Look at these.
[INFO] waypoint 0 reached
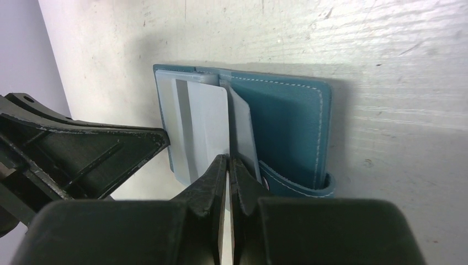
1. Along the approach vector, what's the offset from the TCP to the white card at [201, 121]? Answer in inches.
Looks like 1 inch.
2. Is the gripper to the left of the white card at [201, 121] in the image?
no
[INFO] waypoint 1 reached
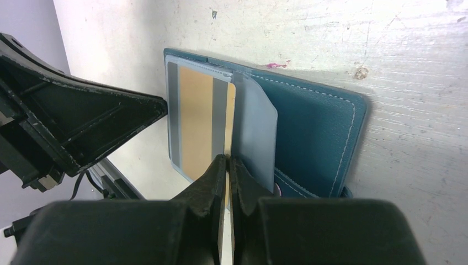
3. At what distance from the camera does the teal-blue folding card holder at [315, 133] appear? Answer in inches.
Close to 4 inches.
